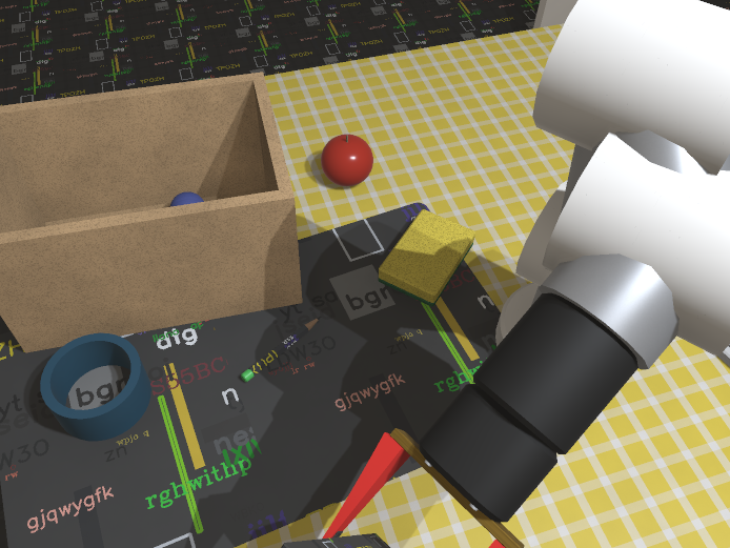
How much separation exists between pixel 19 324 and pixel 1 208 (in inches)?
4.68

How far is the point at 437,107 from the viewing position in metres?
0.999

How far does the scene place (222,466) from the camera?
65.8cm

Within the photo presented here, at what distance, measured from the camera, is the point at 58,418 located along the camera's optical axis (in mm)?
647

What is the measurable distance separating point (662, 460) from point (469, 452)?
0.378m

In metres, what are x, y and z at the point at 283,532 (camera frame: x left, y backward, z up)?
(0.073, -0.623, -0.232)

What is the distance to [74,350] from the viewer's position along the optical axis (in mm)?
681

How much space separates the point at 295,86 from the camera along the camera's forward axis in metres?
1.021

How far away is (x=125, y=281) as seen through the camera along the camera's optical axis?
679 millimetres

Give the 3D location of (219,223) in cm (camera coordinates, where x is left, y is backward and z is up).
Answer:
(13.8, -64.7, 4.8)

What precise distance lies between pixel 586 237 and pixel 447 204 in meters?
0.498

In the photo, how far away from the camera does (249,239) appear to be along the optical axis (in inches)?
26.56

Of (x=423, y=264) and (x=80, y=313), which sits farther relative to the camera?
(x=423, y=264)

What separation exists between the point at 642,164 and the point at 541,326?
0.104m

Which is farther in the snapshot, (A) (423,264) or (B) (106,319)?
(A) (423,264)

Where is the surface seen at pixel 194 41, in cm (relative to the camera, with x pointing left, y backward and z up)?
(66.3, -264.3, 90.2)

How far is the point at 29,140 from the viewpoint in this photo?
2.438 ft

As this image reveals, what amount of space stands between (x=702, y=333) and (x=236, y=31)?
8.567 feet

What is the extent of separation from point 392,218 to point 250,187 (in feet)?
0.611

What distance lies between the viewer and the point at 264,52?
2.611 metres
